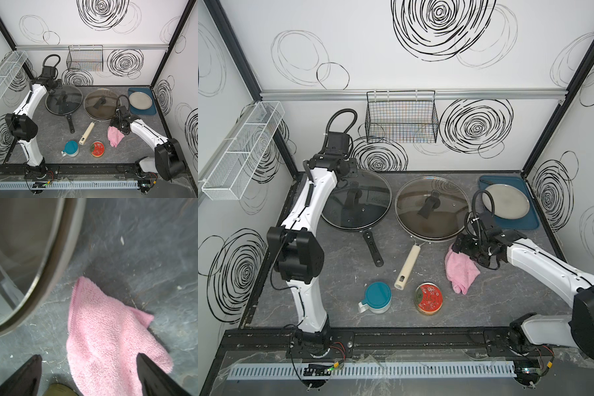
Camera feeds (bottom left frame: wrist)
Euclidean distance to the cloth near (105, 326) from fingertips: 1.7in
